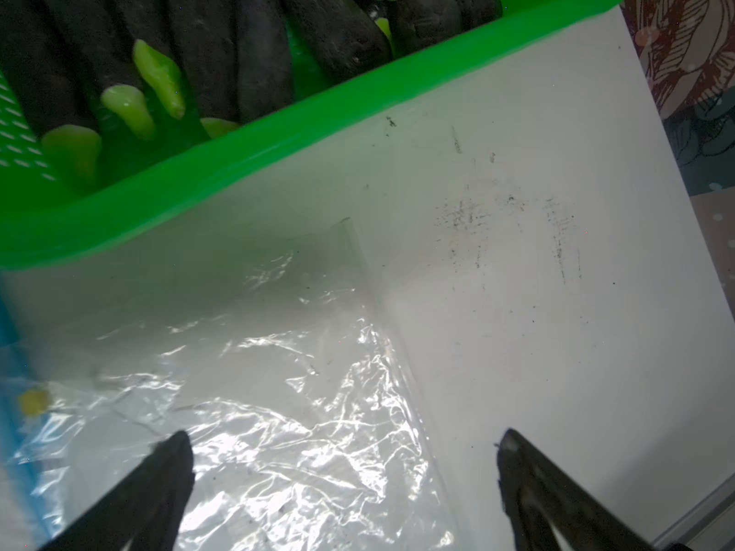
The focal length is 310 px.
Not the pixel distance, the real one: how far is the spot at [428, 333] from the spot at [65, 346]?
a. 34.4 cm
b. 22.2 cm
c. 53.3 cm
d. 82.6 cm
b.
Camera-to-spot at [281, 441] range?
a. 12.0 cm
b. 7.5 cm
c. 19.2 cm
c.
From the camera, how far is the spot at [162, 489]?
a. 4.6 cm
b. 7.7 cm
b.
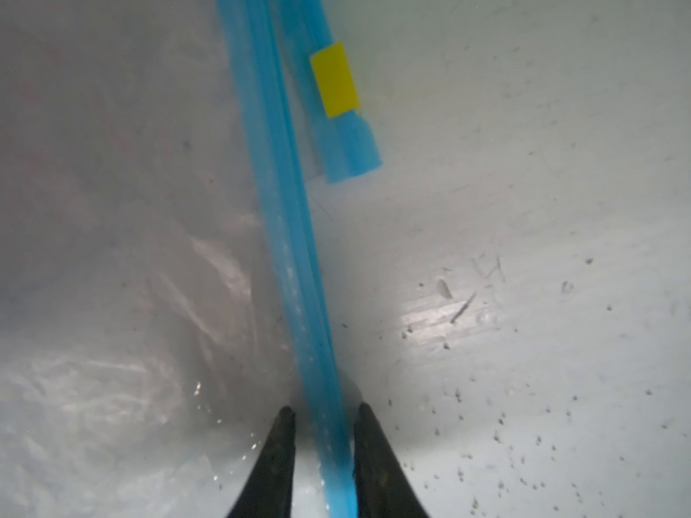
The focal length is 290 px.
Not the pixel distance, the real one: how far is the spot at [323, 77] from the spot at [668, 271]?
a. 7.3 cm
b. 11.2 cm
b.
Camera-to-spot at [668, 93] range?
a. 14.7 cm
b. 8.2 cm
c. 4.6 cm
b.
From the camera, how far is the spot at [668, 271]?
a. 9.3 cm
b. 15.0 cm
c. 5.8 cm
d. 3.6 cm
a.
